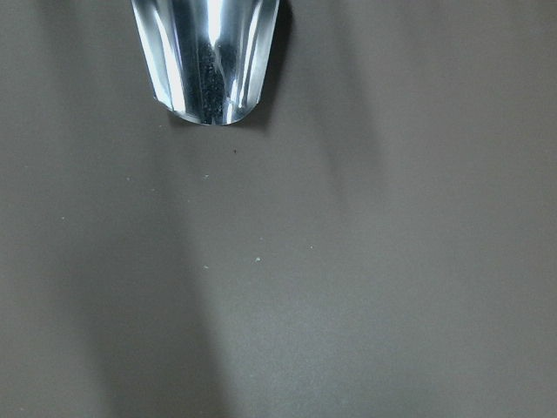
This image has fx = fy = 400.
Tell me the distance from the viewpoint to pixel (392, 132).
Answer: 29.1 cm.
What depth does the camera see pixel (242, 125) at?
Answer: 28.8 cm.
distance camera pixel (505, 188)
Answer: 29.5 cm.
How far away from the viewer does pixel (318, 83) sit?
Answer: 28.7 cm.
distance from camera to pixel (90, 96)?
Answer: 28.4 cm.
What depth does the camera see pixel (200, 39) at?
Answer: 25.8 cm.
